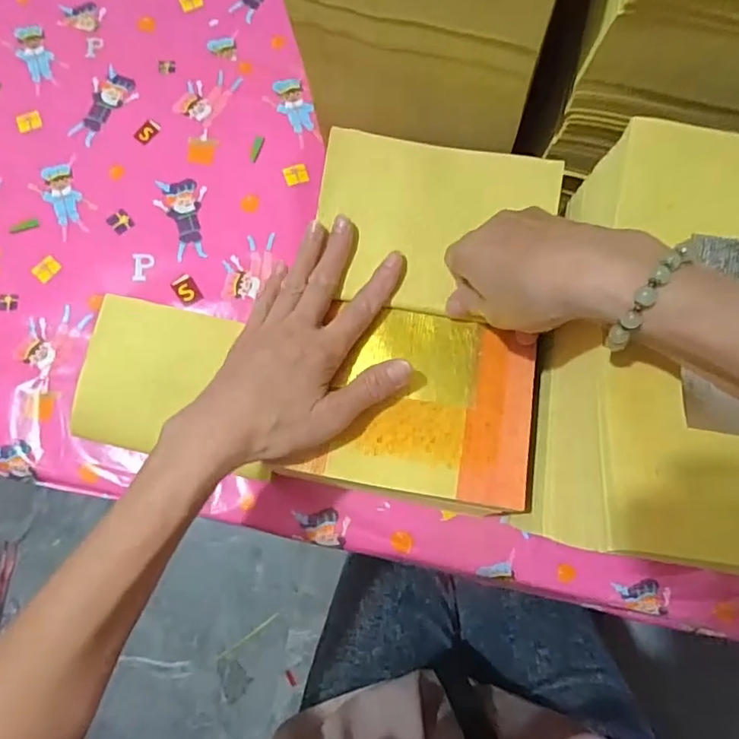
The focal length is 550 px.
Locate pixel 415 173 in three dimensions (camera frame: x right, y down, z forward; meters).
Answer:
(0.032, -0.135, 0.380)

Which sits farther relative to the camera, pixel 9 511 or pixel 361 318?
pixel 9 511

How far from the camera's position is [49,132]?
19.51 inches

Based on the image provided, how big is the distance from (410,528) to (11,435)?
0.32m

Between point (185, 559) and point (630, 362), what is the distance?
3.402ft

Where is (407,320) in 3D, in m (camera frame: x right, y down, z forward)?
(0.025, -0.033, 0.369)

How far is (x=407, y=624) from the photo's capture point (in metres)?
0.59

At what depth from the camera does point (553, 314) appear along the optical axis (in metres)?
0.26

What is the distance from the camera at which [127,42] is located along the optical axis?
0.52 metres

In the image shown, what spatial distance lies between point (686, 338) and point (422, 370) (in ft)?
0.52

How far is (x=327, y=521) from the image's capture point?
428 millimetres

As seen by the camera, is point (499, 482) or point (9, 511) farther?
point (9, 511)

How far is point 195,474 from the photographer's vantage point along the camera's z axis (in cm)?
29.3

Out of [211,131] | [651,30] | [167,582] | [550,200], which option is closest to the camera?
[651,30]

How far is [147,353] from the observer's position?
42.0cm

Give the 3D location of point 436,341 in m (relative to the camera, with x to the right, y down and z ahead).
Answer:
(0.044, -0.018, 0.366)

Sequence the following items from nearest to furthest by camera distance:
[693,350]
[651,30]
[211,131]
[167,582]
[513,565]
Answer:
1. [693,350]
2. [651,30]
3. [513,565]
4. [211,131]
5. [167,582]

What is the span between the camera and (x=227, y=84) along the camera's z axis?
514mm

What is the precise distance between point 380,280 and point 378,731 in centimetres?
38.6

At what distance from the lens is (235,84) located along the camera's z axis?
0.51 metres

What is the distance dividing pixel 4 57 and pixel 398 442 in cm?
50.6

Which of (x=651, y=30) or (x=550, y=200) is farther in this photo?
(x=550, y=200)

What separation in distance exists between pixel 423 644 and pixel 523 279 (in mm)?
465
